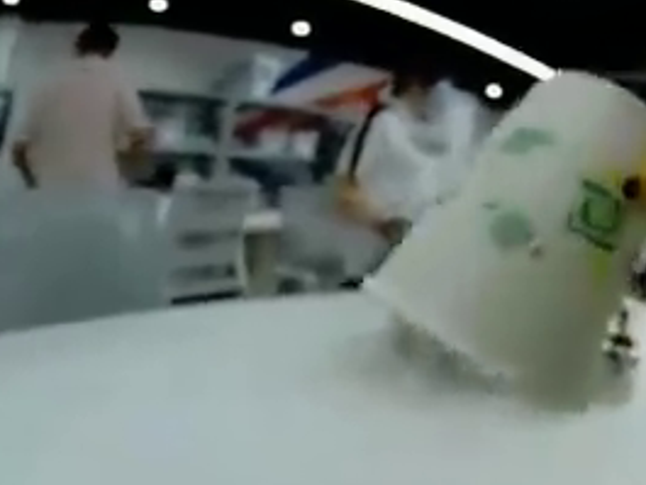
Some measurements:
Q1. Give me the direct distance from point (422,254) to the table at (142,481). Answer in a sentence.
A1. They're about 0.469 m apart.

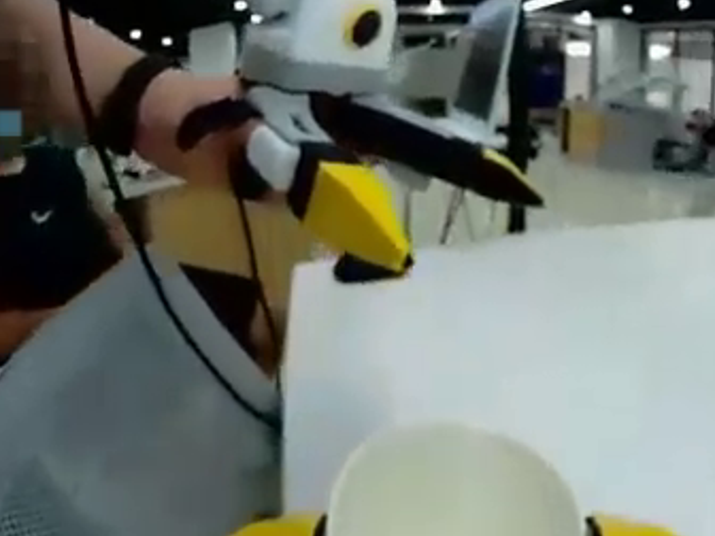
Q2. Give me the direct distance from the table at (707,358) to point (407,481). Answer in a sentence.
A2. They're about 0.381 m apart.

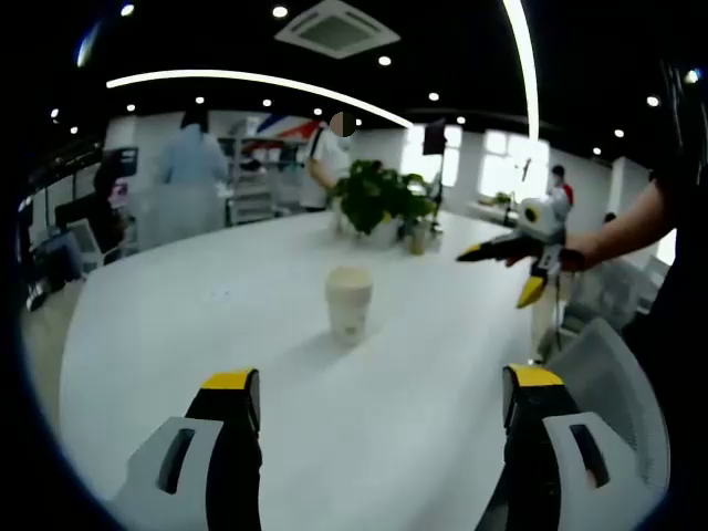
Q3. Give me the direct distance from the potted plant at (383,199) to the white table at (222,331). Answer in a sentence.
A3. They're about 0.586 m apart.

